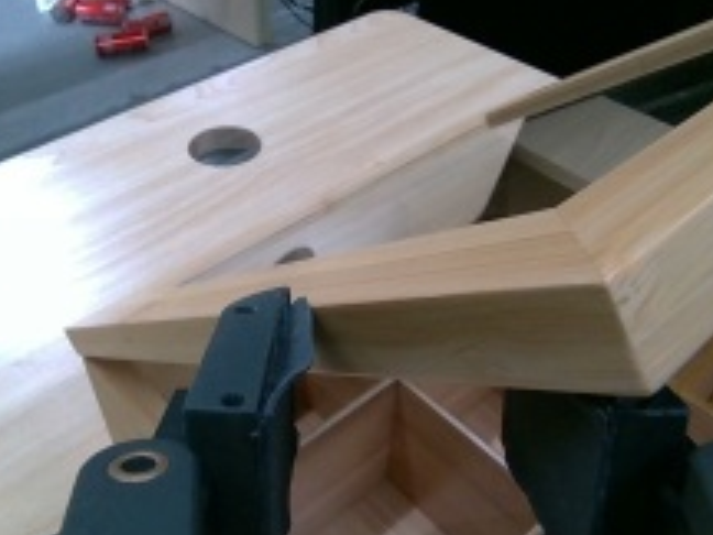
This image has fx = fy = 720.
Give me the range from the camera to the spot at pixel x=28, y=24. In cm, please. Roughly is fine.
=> 214 centimetres
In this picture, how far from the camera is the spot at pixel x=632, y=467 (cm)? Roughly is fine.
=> 7 centimetres
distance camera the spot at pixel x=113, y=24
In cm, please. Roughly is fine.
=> 216 centimetres
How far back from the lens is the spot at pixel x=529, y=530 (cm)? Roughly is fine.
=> 23 centimetres
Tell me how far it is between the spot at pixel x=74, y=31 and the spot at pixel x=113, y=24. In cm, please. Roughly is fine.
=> 12 centimetres
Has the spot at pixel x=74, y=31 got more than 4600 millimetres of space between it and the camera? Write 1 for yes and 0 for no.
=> 0
